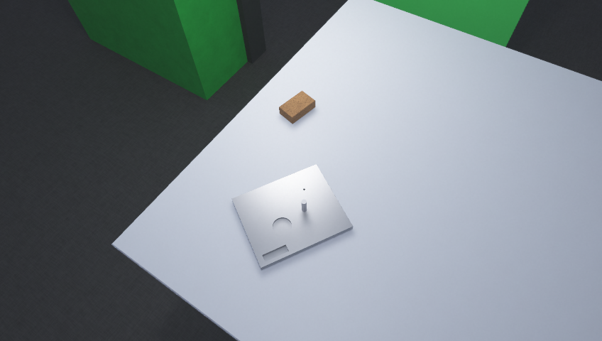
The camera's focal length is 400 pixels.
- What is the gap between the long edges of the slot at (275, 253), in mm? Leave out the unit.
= 16
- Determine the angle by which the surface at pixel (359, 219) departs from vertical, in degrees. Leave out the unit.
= 90
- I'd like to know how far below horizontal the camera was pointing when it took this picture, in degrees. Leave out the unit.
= 57
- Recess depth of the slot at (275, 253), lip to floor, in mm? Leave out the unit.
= 7
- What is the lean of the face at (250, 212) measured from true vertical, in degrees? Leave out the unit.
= 90
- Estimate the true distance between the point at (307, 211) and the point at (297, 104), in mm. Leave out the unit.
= 297
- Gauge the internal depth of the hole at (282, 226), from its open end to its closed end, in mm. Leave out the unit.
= 5
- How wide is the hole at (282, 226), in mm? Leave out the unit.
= 41
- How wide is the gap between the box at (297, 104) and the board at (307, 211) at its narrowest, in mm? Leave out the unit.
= 142
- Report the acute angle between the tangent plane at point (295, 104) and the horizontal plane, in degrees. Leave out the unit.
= 0
